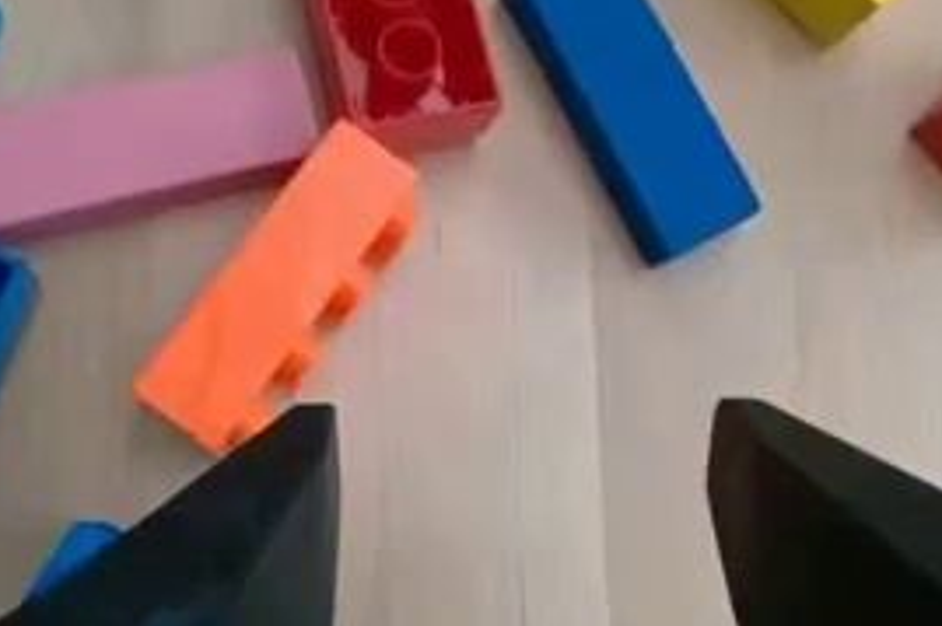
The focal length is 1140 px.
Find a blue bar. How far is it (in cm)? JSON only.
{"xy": [628, 96], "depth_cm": 24.3}
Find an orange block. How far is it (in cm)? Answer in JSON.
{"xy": [281, 285], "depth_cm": 20.6}
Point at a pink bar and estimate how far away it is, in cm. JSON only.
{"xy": [124, 145], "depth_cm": 22.5}
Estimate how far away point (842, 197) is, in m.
0.260
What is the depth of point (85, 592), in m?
0.069
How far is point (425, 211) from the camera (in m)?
0.246
